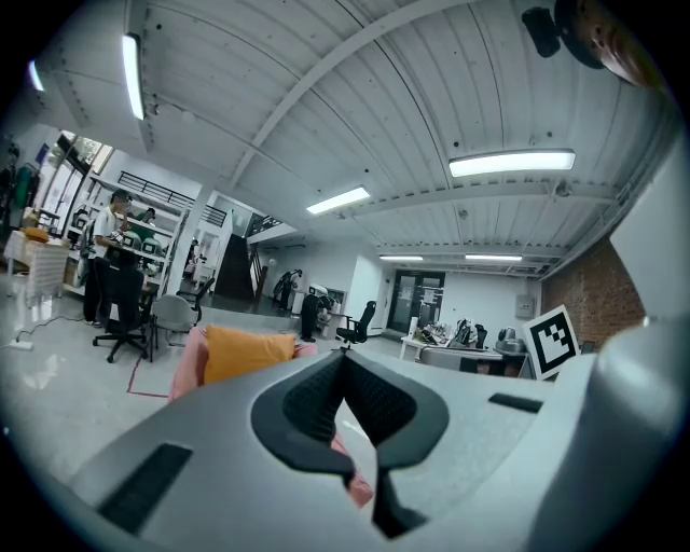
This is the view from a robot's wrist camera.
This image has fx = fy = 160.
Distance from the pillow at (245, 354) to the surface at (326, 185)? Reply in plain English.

~2.69 metres

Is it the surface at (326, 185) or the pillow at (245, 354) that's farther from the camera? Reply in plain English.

the surface at (326, 185)

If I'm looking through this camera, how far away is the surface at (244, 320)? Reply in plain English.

3.20 metres, roughly.

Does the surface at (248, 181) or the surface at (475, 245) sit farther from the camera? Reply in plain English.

The surface at (475, 245) is the farther one.

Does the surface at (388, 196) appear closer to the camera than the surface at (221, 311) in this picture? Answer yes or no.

yes

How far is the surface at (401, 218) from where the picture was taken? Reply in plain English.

About 2.97 metres.

